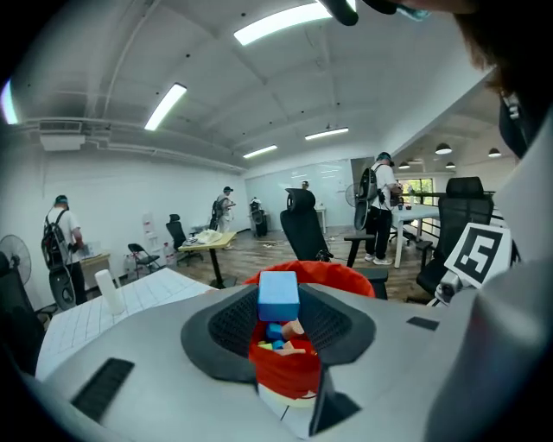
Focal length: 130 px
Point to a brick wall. no brick wall in this image
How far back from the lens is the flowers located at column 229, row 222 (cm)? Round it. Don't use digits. not in this picture
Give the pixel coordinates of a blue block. column 279, row 295
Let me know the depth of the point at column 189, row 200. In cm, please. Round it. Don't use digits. three hundred thirty-nine centimetres
